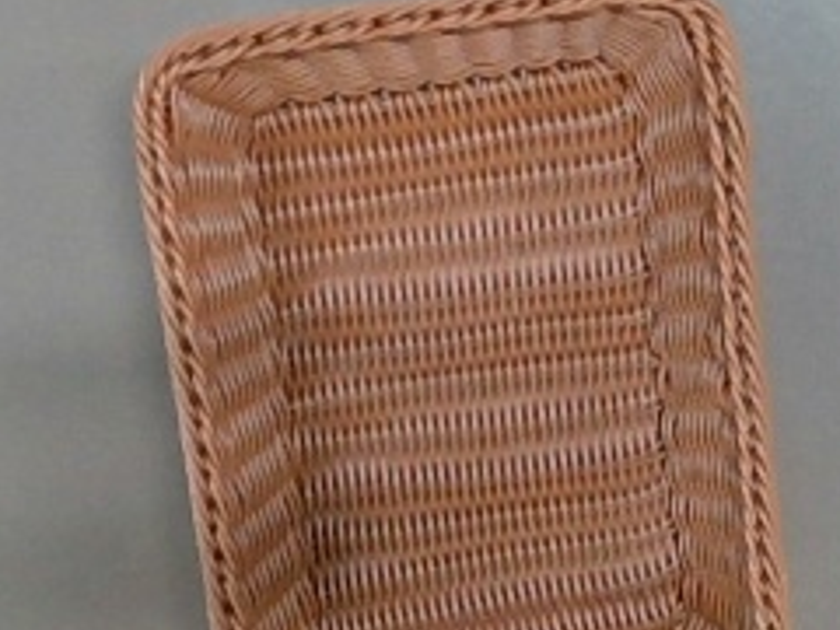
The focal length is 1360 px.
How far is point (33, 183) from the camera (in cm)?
60.0
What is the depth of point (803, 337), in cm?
61.1
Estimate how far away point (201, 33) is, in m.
0.544
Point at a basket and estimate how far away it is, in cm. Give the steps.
Location: (449, 222)
Opposite edges: (182, 434), (758, 356)
Apparent size = sqrt((758 - 182)^2 + (434 - 356)^2) = 581 px
Real size ≈ 23.9 cm
Distance = focal length * real size / apparent size = 1360 * 23.9 / 581 = 55.9 cm
